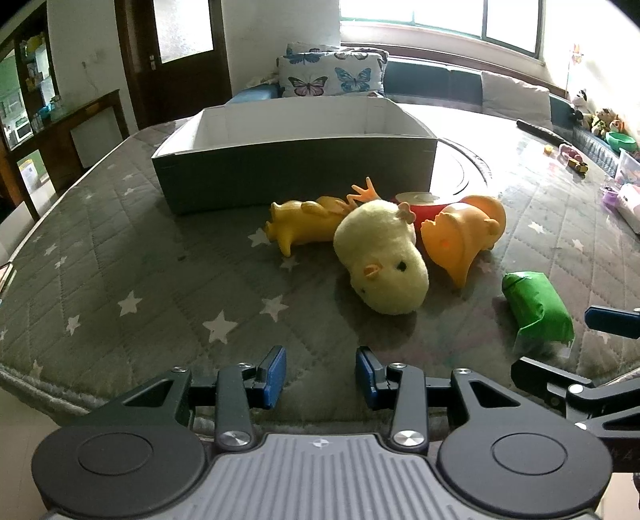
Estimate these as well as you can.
Q1. Which way would a fan aimed from the green packet at (536, 308) at the yellow rubber chicken push the air, left or right as seen by the camera?
A1. Left.

Q2. If this photo were flipped horizontally, which side of the yellow rubber chicken would the orange rubber duck appear on, right or left?
A2. Left.

Q3. Put a dot at the midpoint of the green packet at (536, 308) and the pale yellow plush chick: is the green packet at (536, 308) to the dot's left or right?
A3. Right.

Q4. To put the orange rubber duck dead centre, is aiming the camera a bit more to the left the correct fix?
A4. No.

